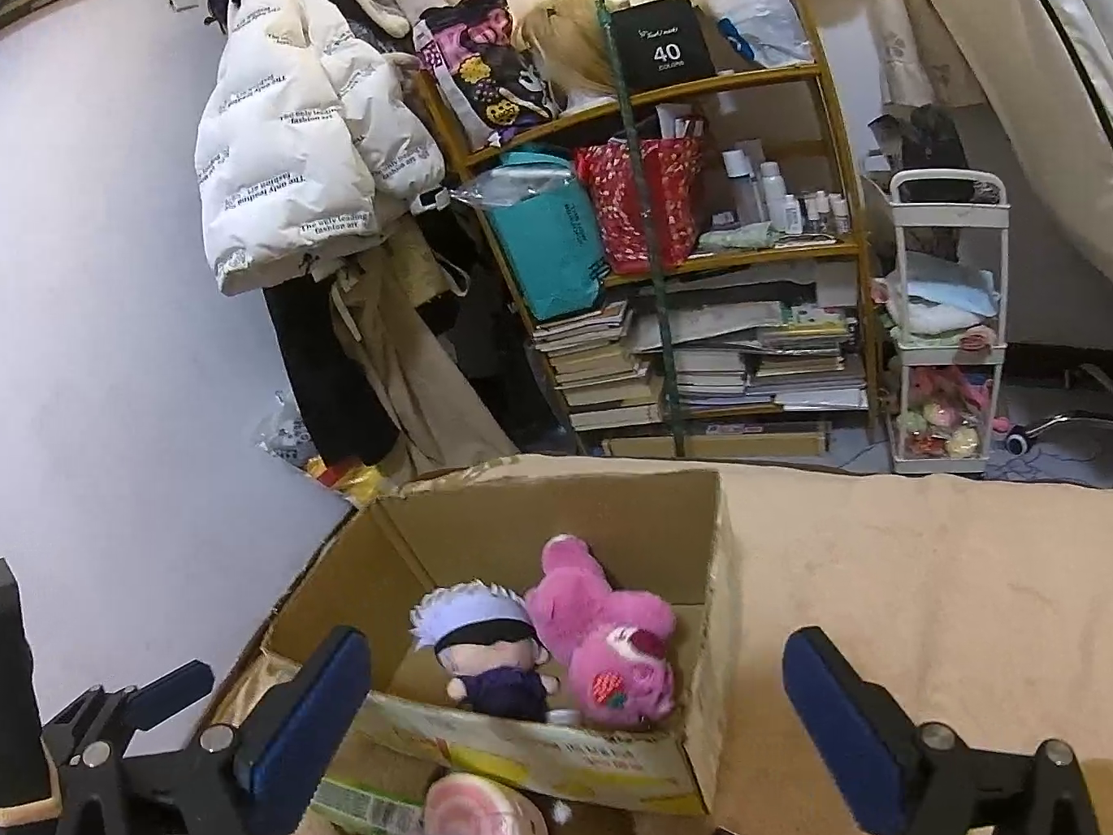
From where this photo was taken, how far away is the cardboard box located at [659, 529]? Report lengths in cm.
It's roughly 27.5 cm from the lens.

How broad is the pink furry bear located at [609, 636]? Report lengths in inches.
2.6 in

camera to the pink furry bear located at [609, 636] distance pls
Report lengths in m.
Its depth is about 0.240 m.

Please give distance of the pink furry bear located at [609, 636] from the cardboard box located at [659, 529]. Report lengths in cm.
Best guess: 6.8 cm.

